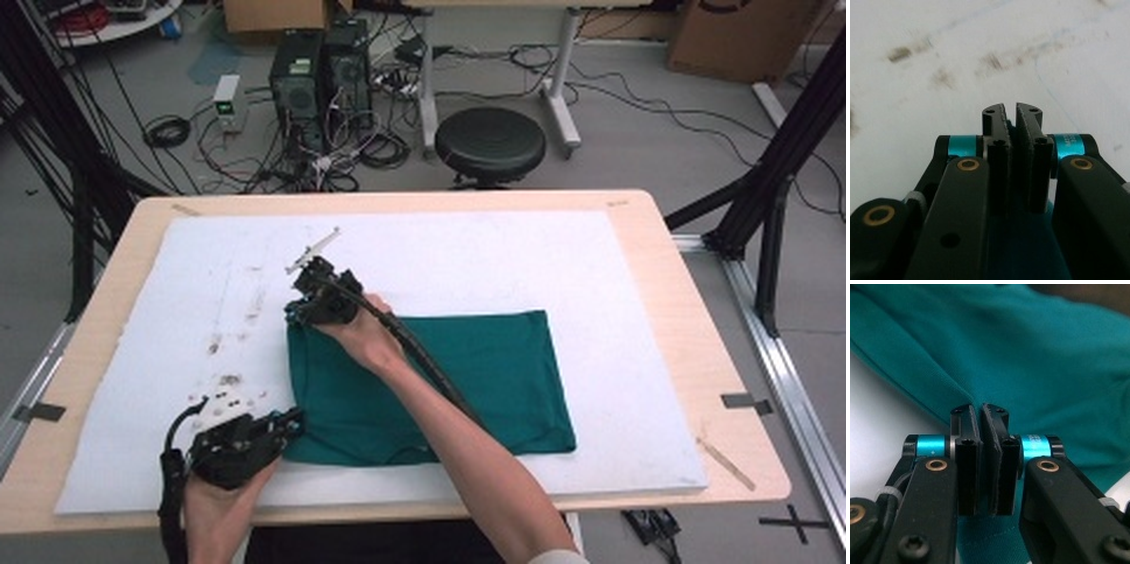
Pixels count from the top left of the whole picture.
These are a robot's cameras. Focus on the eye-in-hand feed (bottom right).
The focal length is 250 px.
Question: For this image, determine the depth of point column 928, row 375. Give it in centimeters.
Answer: Close to 11.3 centimeters.

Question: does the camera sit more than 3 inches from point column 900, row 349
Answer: yes

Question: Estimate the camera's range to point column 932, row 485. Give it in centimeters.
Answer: Somewhere near 6.4 centimeters.

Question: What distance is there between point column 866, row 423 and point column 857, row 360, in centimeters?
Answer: Roughly 5.1 centimeters in a straight line.

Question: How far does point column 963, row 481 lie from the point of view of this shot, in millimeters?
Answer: Somewhere near 85 millimeters.

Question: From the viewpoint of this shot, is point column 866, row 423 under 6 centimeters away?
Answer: no

